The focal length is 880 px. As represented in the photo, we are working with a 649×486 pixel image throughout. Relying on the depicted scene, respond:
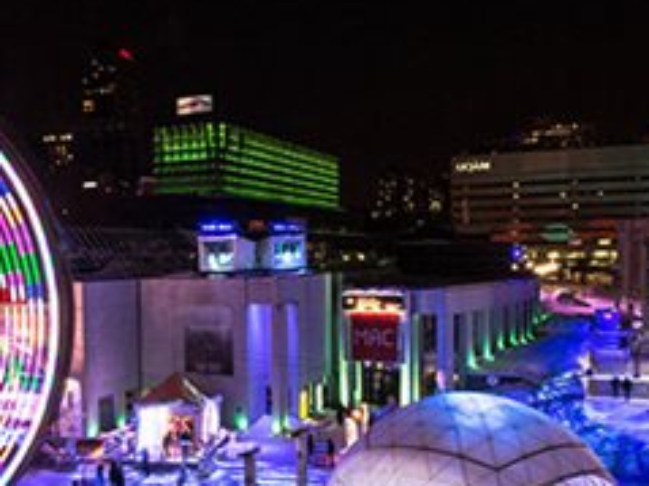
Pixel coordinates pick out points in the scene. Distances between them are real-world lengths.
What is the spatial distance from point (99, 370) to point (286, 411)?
8.40 m

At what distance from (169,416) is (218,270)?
8.75 meters

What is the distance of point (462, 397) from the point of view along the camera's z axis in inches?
870

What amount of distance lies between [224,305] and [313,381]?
662 centimetres

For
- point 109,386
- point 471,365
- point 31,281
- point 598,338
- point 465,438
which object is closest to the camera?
point 31,281

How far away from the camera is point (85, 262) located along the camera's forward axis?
132ft

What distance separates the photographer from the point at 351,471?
21035 millimetres

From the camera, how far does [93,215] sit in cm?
6967

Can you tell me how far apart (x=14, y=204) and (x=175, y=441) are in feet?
66.7

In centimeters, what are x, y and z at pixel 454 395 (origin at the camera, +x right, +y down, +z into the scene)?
(326, 394, 2282)

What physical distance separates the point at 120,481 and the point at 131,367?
37.3 feet

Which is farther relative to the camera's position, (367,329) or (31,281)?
(367,329)

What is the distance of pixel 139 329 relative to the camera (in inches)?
1503

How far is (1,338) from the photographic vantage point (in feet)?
44.4

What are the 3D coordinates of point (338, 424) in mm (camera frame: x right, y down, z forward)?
(461, 7413, 35450)

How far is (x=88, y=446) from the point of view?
30530 mm

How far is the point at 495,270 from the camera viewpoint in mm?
75119

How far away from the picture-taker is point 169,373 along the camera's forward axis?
37701mm

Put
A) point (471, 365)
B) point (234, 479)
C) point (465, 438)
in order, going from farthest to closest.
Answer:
1. point (471, 365)
2. point (234, 479)
3. point (465, 438)

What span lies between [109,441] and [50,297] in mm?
20863

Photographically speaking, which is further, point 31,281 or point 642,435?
point 642,435

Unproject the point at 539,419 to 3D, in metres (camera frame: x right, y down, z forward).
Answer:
(5.01, 4.23, 21.33)

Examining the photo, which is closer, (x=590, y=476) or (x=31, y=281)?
(x=31, y=281)
